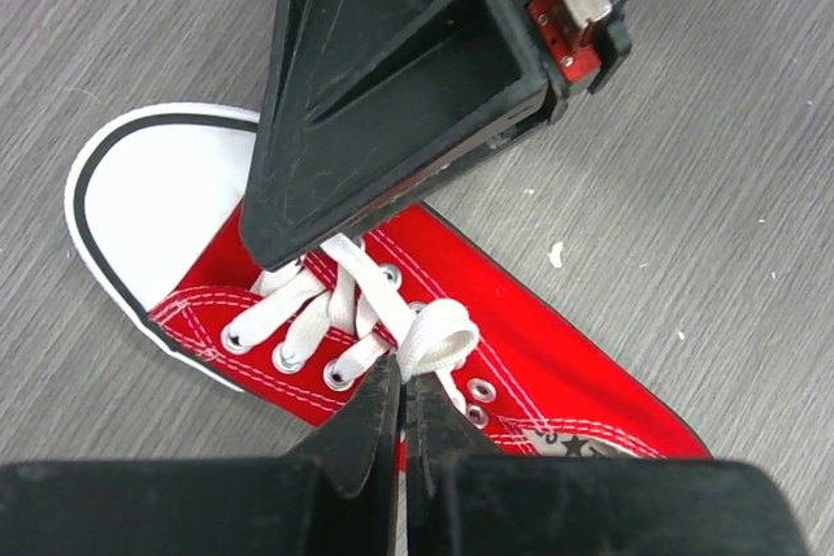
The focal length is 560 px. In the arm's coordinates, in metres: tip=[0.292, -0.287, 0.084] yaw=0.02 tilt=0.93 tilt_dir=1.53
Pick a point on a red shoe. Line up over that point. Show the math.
Red shoe: at (286, 331)
Spot straight below the gripper: (384, 359)
Gap right in the image ≈ -0.032 m
Gap up in the image ≈ 0.011 m
Image right, in the arm's axes = (cos(yaw), sin(yaw)) = (cos(0.02), sin(0.02)) = (1.000, 0.020)
Image up, in the arm's axes = (-sin(yaw), cos(yaw)) = (-0.020, 1.000)
Move = gap right × image right + gap up × image up = -0.032 × (1.000, 0.020) + 0.011 × (-0.020, 1.000) = (-0.032, 0.010) m
New position = tip + move = (0.292, -0.287) + (-0.032, 0.010) = (0.260, -0.277) m
Distance to move = √((-0.032)² + 0.010²) = 0.034 m
Lined up before moving (within 0.02 m)? 0.034 ≥ 0.02, so no
